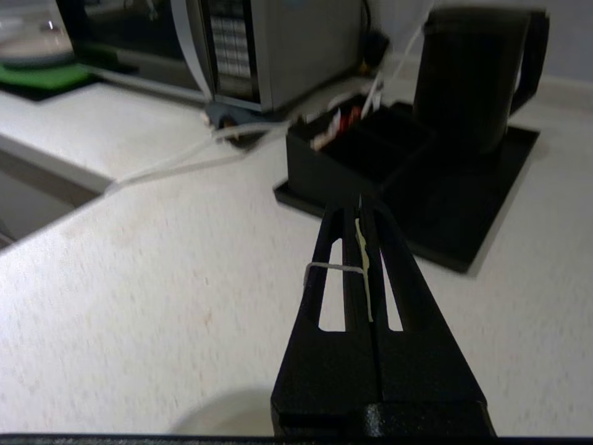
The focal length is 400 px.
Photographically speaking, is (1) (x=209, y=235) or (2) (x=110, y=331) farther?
(1) (x=209, y=235)

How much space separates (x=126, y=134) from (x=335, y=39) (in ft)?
1.331

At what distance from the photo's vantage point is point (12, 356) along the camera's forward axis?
1.102 feet

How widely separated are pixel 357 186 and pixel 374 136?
8.3 centimetres

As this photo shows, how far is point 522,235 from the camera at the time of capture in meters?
0.427

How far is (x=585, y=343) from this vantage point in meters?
0.316

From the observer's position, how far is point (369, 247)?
11.1 cm

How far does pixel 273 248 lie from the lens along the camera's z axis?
42.6 centimetres

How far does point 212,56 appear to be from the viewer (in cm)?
62.8

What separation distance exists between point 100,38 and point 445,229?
0.714 m

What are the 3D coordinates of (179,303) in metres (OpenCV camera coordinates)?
(-0.106, 0.074, 0.371)

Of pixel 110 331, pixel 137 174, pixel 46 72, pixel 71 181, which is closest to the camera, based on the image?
pixel 110 331

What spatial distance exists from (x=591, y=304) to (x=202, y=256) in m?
0.375

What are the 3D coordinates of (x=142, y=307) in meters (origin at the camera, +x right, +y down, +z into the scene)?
(-0.138, 0.077, 0.370)

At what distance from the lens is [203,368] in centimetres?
31.7

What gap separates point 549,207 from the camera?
1.520 ft

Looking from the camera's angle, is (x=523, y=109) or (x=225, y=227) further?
(x=523, y=109)

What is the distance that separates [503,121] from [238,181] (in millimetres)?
355

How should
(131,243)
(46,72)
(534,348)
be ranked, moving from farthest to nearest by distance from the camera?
(46,72) → (131,243) → (534,348)

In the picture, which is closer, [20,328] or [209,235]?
[20,328]

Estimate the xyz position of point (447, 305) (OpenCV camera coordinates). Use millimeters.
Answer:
(137, 75, 354)

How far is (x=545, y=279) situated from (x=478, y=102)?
0.228 m

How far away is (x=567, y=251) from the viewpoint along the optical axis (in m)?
0.404
